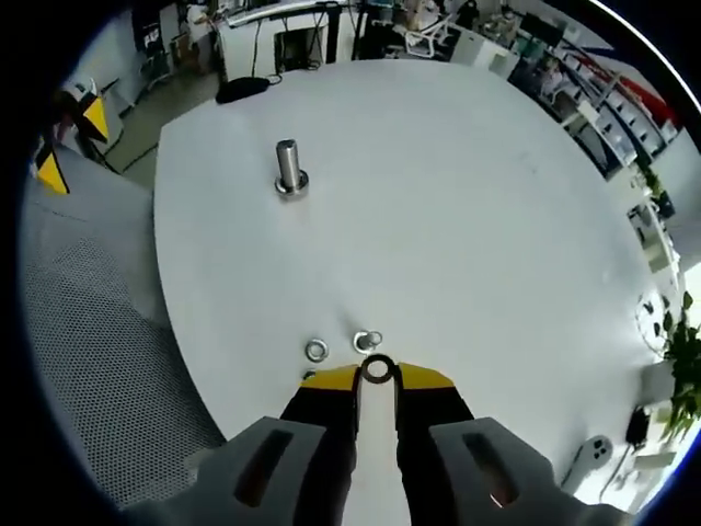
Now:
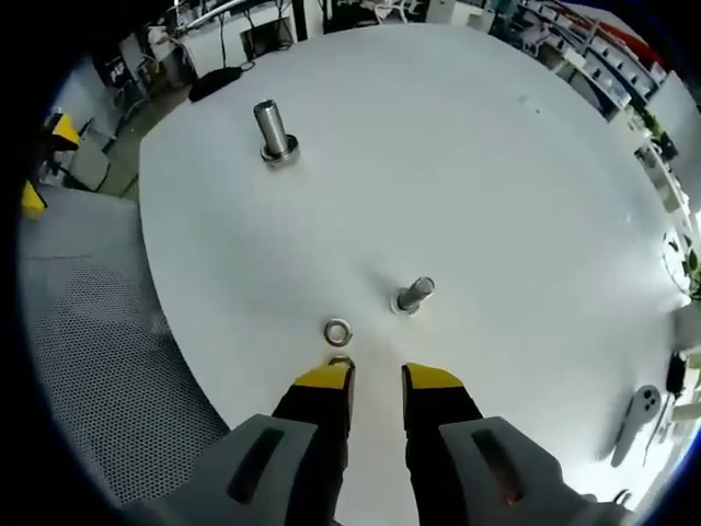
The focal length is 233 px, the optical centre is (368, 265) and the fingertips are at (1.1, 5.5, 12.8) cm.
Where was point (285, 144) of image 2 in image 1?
[297, 179]
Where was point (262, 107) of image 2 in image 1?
[283, 145]
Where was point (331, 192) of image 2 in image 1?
[330, 232]
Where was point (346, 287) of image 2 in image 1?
[328, 316]
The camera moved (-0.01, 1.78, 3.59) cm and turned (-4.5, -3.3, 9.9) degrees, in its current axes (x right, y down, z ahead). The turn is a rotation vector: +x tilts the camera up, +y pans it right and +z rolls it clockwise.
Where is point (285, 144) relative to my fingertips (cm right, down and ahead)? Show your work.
In image 1: (297, 179)
Lens distortion: too large to triangulate
Estimated depth ~ 17.8 cm
Right of the camera ~ -7.4 cm
Down from the camera ~ -10.9 cm
Offset = (right, down, depth) - fingertips = (-7.4, -10.9, 17.8) - (1.1, 5.5, 12.8) = (-8.5, -16.4, 5.0) cm
If I closed now, would that point be between the fingertips? no
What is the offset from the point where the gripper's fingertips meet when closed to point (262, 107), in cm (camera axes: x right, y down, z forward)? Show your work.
In image 1: (283, 145)
Lens distortion: too large to triangulate
Estimated depth ~ 13.6 cm
Right of the camera ~ -8.3 cm
Down from the camera ~ -12.2 cm
Offset = (right, down, depth) - fingertips = (-8.3, -12.2, 13.6) - (1.1, 5.5, 12.8) = (-9.4, -17.7, 0.8) cm
If I closed now, would that point be between the fingertips? no
